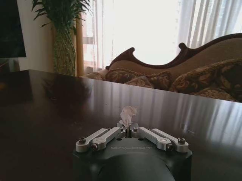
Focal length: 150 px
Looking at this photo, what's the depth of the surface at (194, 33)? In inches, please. 77.7
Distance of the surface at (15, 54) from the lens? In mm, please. 2005
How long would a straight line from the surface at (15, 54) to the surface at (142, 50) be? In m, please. 1.808
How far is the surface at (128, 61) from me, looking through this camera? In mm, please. 1778
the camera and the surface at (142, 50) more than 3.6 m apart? no
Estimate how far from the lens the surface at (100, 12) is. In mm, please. 2391
